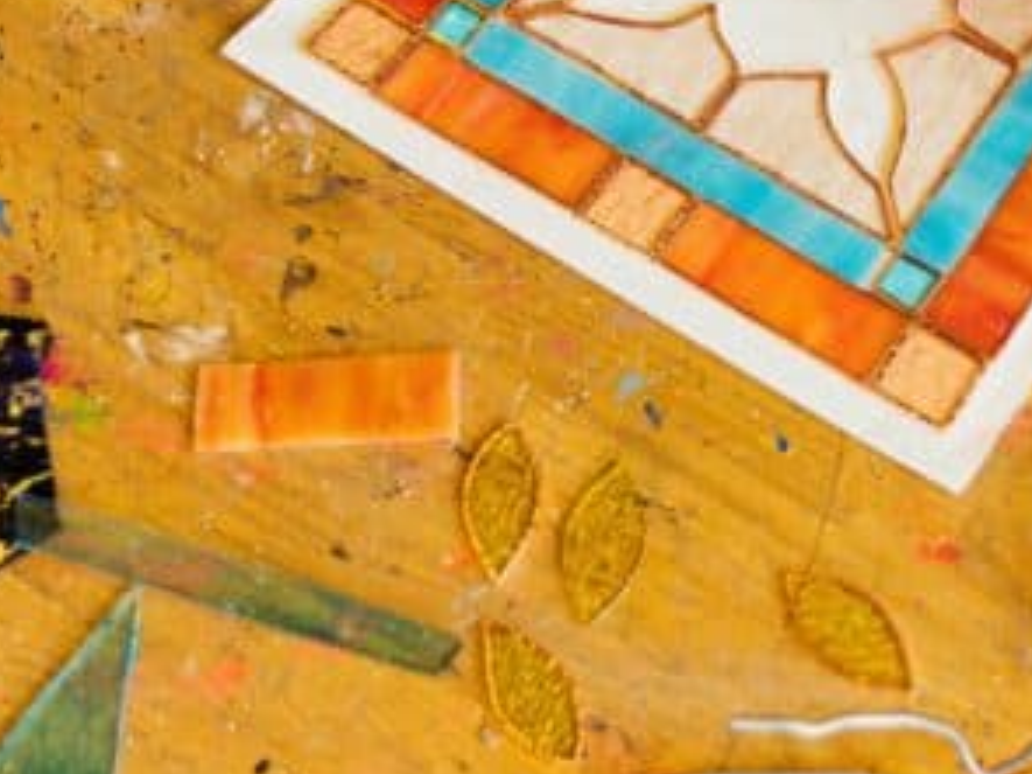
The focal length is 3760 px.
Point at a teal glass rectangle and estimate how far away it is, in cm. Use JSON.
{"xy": [680, 152], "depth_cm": 111.2}
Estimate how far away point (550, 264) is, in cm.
109.6
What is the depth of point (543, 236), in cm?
109.8
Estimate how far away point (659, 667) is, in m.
1.039
